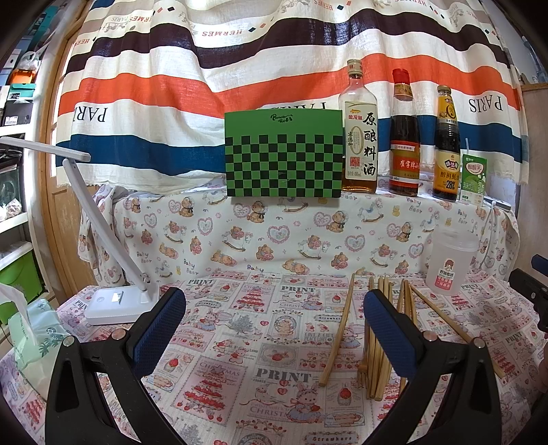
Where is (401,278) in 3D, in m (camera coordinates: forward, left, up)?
(0.332, -0.241, -0.092)

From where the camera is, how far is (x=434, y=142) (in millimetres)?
306

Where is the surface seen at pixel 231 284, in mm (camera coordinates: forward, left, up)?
(337, 68, -94)

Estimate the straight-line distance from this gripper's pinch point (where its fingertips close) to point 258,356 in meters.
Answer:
0.121

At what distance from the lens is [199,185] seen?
39.3 cm

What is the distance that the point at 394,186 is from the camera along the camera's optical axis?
34.5 centimetres

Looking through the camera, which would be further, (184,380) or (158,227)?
(158,227)

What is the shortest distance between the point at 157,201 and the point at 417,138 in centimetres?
50.6

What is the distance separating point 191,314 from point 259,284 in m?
0.124

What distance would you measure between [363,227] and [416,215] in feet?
0.355

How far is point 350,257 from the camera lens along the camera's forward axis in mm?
349

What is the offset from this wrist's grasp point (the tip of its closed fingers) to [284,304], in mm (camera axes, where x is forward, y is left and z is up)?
(157, -17, -73)

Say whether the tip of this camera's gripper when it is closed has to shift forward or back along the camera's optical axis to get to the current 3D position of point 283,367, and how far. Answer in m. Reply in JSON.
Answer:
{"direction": "forward", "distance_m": 0.049}

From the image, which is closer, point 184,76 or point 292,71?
point 184,76

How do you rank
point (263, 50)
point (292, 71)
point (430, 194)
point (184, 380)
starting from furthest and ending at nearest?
point (430, 194)
point (292, 71)
point (263, 50)
point (184, 380)

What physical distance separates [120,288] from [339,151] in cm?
40.4

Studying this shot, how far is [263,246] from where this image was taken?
35.8 cm

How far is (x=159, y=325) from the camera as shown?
0.072 m

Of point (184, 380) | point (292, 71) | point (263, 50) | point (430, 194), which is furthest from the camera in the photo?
point (430, 194)

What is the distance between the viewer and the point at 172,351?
0.188 meters

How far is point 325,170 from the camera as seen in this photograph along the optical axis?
0.288 metres

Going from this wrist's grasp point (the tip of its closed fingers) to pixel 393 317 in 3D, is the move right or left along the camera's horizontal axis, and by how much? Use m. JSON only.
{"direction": "right", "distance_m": 0.052}

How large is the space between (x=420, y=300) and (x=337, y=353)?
0.180 meters

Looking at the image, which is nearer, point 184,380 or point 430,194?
point 184,380

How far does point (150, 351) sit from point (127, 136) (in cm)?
40.2

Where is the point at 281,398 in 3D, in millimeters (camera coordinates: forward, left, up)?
(142, -8, -152)

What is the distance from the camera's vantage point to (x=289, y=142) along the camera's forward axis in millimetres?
279
